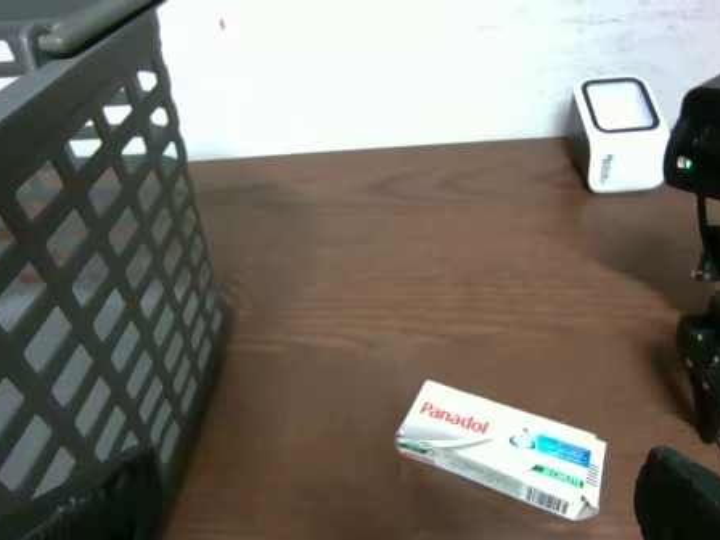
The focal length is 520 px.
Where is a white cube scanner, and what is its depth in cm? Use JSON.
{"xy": [616, 130], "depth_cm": 54.2}
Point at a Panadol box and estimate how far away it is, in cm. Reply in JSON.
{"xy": [534, 458], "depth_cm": 32.7}
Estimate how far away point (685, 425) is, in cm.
36.5
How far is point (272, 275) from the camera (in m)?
0.505
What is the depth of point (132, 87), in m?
0.251
